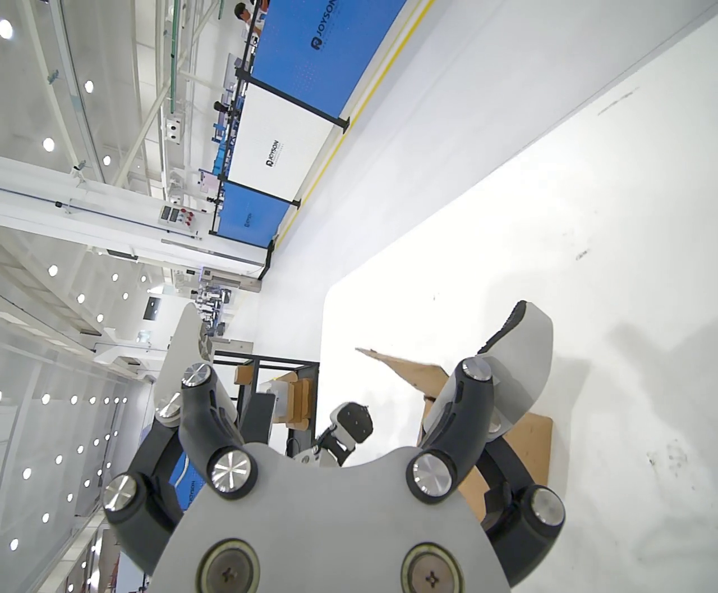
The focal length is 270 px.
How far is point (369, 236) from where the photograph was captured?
197.2 centimetres

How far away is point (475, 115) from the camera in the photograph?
49.62 inches

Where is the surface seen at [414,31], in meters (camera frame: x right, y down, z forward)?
(0.581, -2.012, 1.944)

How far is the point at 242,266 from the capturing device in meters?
4.793

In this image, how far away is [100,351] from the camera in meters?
4.520

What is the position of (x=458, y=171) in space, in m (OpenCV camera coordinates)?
(0.586, -0.590, 1.308)

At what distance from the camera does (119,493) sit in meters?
0.060

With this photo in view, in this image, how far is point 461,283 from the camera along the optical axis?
1.155ft

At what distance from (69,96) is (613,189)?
16.314ft

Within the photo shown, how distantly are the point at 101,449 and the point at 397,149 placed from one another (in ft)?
21.343

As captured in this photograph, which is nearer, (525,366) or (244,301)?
(525,366)

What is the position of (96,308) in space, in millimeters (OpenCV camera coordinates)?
(-4307, 327, 4626)

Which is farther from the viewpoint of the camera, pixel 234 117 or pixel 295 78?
pixel 234 117

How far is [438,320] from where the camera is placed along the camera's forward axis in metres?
0.373

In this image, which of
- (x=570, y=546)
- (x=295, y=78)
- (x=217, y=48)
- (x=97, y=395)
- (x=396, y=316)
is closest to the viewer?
(x=570, y=546)

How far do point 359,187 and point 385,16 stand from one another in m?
1.472

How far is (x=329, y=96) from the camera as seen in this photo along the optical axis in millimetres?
2634

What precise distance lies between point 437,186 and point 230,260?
3.992 meters

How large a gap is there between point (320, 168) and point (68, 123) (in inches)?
124.32

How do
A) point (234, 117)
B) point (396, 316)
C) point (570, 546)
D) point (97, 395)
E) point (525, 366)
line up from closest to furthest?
point (525, 366), point (570, 546), point (396, 316), point (234, 117), point (97, 395)

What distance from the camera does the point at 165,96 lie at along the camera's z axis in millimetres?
3716

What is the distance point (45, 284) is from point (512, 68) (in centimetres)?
534.9

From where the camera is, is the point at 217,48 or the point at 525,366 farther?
the point at 217,48
